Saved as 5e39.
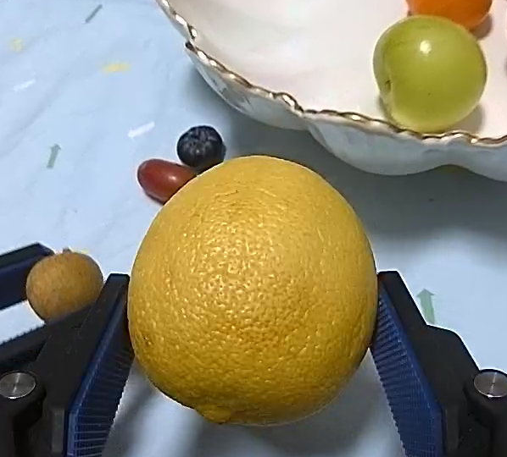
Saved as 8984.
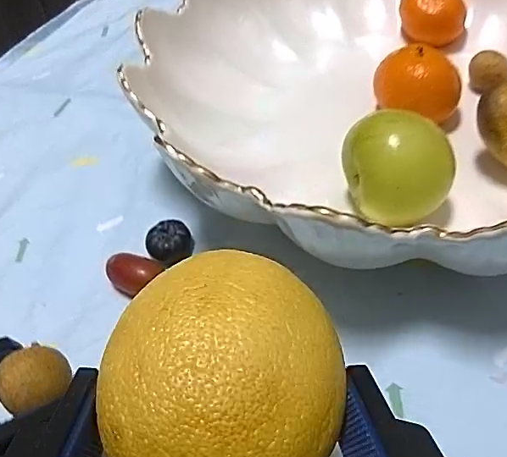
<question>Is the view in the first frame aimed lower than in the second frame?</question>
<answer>yes</answer>
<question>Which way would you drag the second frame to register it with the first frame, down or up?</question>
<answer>up</answer>
